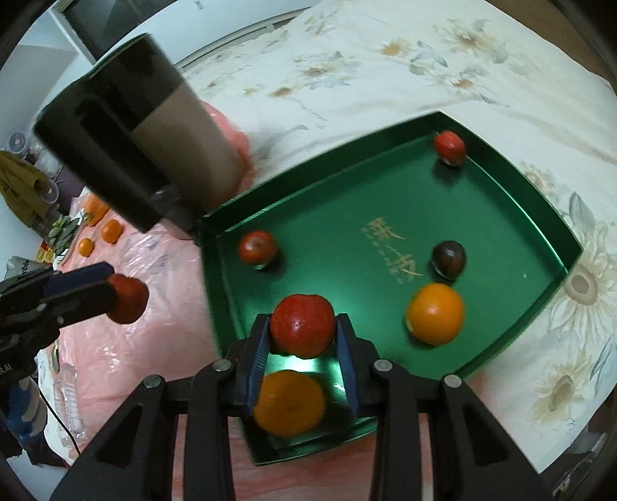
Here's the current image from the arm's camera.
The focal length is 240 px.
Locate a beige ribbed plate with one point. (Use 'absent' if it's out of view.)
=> absent
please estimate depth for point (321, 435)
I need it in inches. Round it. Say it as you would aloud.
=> Five inches.
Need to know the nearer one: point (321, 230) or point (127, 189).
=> Point (127, 189).
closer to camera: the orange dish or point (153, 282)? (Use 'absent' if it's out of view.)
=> absent
